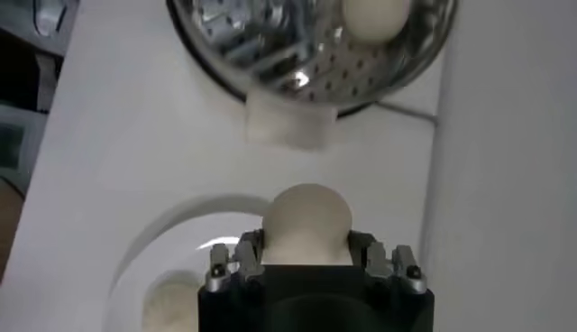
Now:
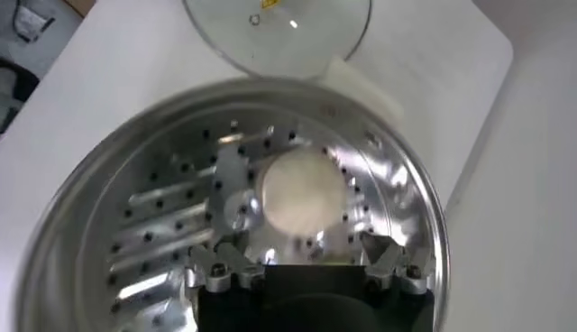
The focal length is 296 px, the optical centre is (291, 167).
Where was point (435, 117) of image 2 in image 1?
out of view
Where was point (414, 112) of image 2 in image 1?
out of view
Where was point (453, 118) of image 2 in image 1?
out of view
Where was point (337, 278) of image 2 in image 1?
on the gripper
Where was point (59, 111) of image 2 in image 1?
out of view
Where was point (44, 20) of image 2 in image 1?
[58, 14]
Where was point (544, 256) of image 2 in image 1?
out of view
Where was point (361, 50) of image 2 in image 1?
out of view
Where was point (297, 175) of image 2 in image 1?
out of view
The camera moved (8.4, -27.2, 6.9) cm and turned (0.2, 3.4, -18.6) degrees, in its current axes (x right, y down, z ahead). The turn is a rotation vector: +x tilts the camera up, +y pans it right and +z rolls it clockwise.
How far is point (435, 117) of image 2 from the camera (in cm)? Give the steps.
Same point in image 1: out of view, so can't triangulate
Estimated depth ≈ 51.0 cm
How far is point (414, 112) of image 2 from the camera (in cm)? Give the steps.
Same point in image 1: out of view, so can't triangulate
Estimated depth ≈ 49.6 cm
